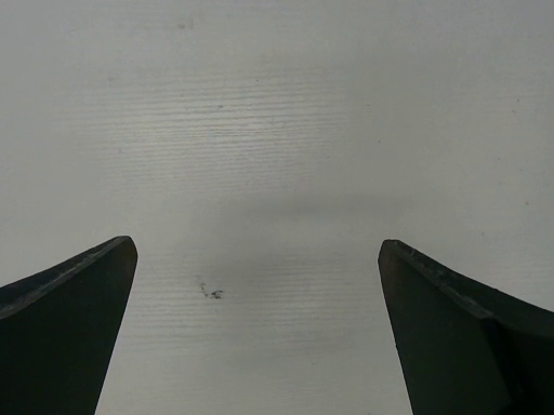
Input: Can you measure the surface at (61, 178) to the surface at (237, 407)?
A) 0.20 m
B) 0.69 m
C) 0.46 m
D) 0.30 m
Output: A)
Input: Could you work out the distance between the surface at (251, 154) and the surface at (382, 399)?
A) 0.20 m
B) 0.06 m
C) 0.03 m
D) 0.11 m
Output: A)
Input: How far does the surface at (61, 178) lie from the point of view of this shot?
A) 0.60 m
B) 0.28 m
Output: B)
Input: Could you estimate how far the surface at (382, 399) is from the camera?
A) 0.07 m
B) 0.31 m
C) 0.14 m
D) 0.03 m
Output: B)
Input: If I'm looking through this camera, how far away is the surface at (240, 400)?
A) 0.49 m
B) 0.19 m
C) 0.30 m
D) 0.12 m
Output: C)
